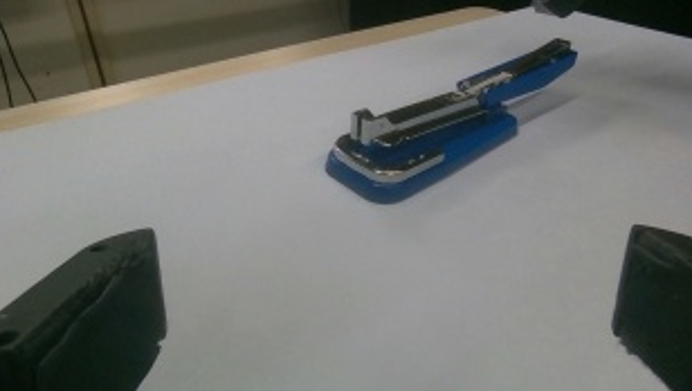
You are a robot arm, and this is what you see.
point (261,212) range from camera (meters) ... 0.260
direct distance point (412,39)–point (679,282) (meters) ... 0.454
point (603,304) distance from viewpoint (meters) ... 0.209
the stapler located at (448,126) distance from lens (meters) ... 0.298
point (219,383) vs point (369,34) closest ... point (219,383)
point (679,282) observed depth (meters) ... 0.075
